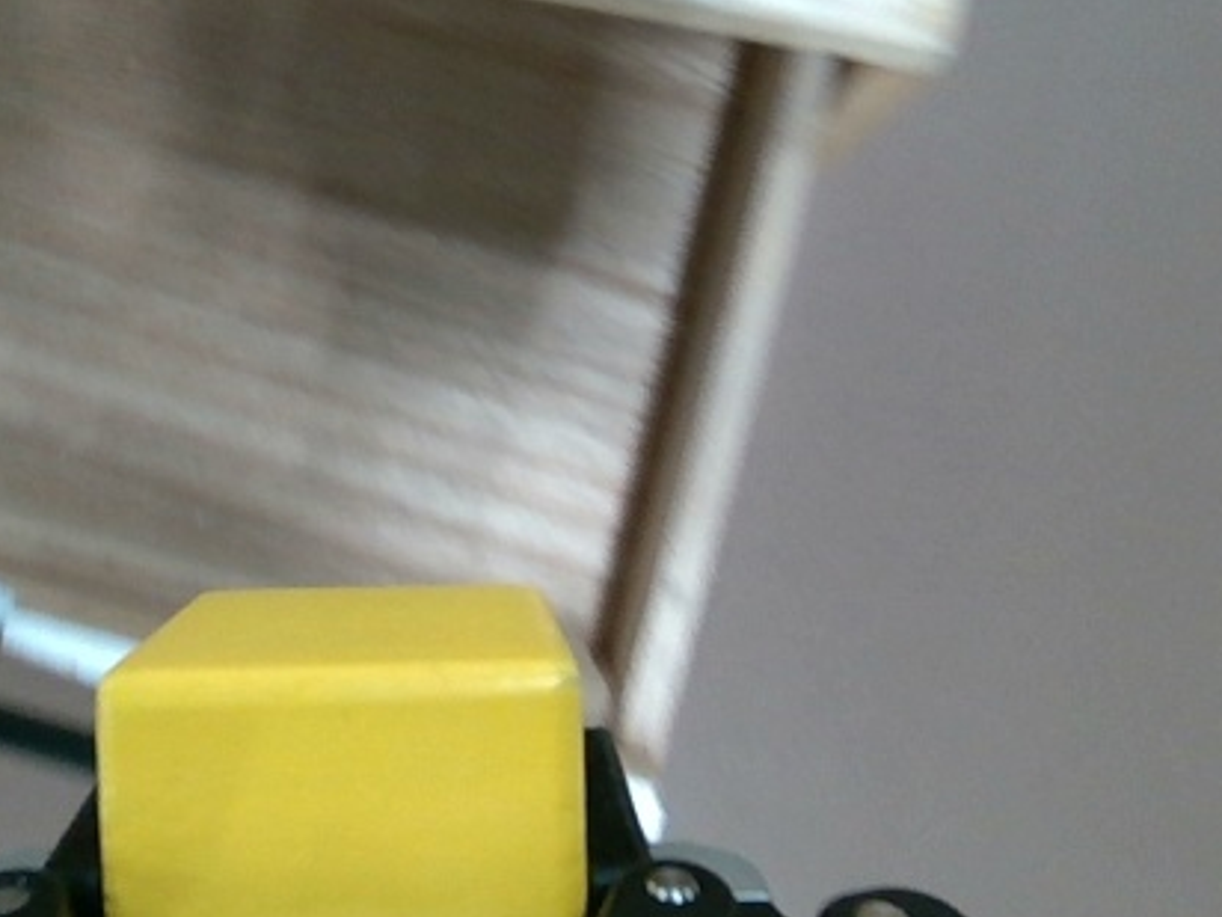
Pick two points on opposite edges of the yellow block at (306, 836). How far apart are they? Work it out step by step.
Physical span ~ 4.9 cm
Edges: (102, 836), (582, 836)
Apparent span = 582 - 102 = 480 px
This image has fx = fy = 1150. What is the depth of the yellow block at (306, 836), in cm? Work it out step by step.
Distance from the camera = focal length * physical span / apparent span = 1150 * 4.9 / 480 = 11.7 cm
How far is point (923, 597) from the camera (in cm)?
40.6
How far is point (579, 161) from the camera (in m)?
0.302
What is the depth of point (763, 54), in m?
0.278
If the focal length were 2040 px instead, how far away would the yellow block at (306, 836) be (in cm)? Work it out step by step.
Distance from the camera = focal length * physical span / apparent span = 2040 * 4.9 / 480 = 20.8 cm
